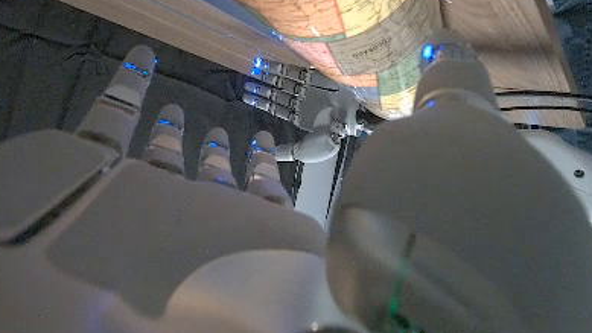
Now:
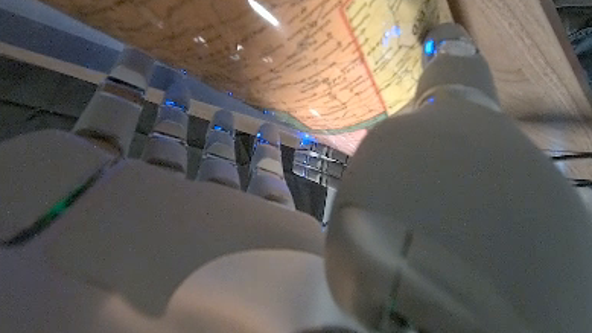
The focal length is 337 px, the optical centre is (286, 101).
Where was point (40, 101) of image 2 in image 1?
[24, 23]
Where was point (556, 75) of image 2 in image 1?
[521, 10]
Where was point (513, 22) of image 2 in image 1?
out of view
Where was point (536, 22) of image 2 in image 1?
out of view
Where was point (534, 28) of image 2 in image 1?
out of view
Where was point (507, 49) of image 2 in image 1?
out of view
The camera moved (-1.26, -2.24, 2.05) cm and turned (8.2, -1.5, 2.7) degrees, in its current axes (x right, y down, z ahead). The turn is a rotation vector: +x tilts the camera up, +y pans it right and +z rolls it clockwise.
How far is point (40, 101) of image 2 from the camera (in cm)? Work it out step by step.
Match in image 1: (24, 23)
Lens distortion: small, but non-square pixels can throw off triangulation
Depth ≈ 71.1 cm
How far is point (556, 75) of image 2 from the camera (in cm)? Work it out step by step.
Match in image 1: (521, 10)
Lens distortion: small, but non-square pixels can throw off triangulation
Depth ≈ 29.6 cm
